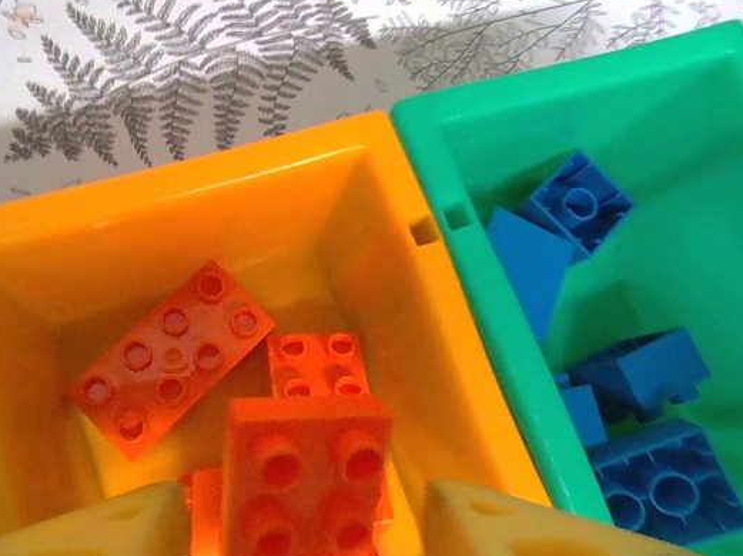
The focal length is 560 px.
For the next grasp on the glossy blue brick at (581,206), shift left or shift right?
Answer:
I'd say right.
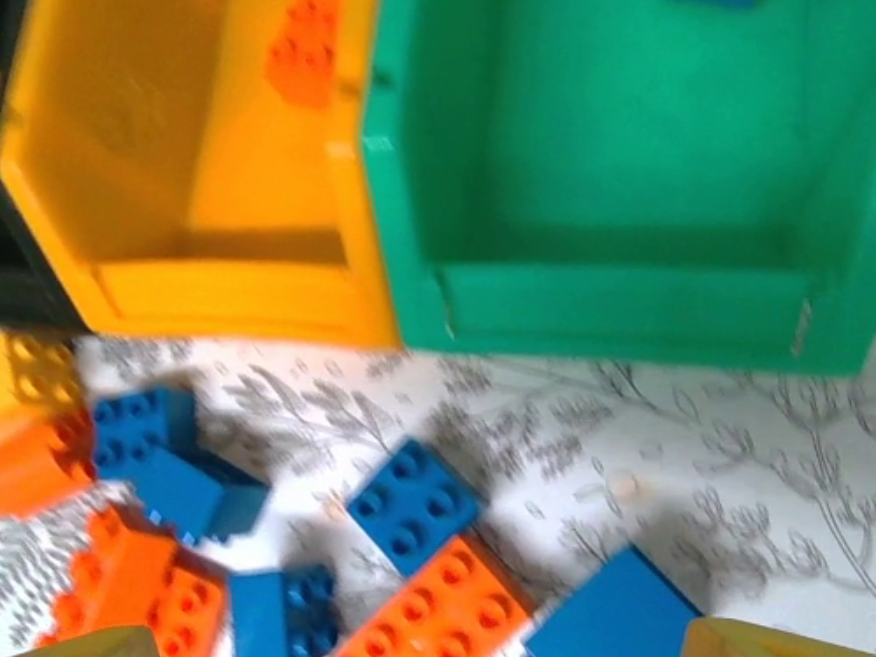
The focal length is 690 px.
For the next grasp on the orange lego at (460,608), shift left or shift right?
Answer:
I'd say right.
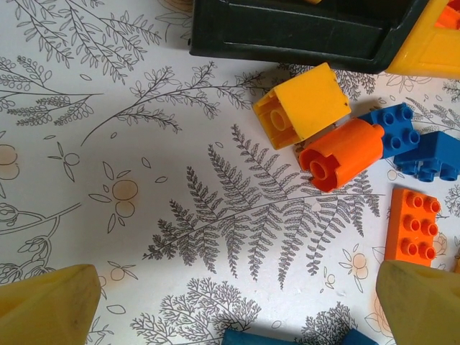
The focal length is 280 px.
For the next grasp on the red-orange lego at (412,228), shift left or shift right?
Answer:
I'd say right.
